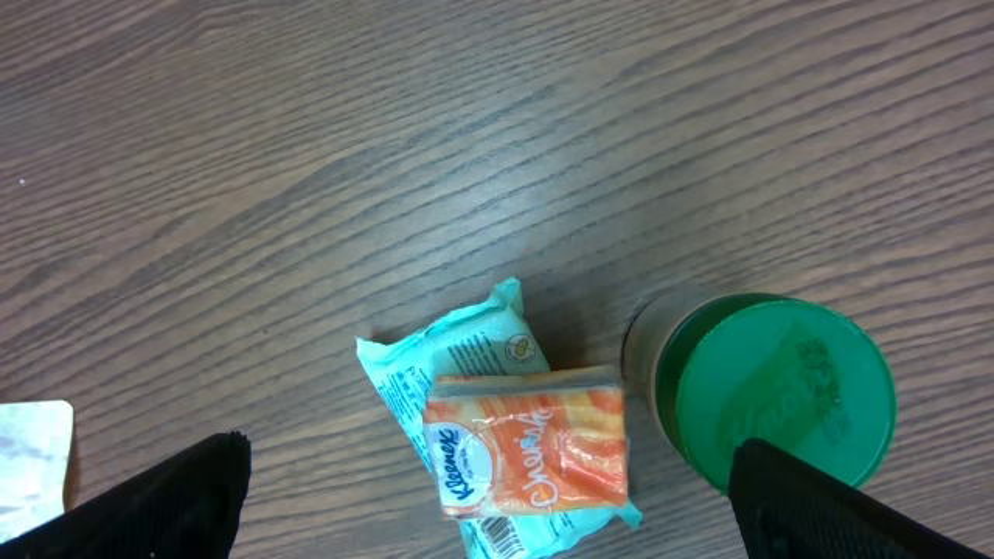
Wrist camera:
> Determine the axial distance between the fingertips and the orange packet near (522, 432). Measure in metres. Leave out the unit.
0.075
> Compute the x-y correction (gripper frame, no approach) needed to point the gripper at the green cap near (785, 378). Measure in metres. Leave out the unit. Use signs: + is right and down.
(0.089, 0.020)
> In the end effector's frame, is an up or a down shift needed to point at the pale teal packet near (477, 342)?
down
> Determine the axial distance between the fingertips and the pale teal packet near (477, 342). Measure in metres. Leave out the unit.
0.106
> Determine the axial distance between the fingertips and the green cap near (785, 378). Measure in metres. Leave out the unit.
0.055
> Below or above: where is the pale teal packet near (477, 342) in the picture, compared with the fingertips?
Above.
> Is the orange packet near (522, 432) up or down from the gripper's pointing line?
down
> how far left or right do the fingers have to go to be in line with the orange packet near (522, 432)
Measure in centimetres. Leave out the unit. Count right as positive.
1.1
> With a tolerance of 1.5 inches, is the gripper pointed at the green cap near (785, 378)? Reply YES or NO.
NO.
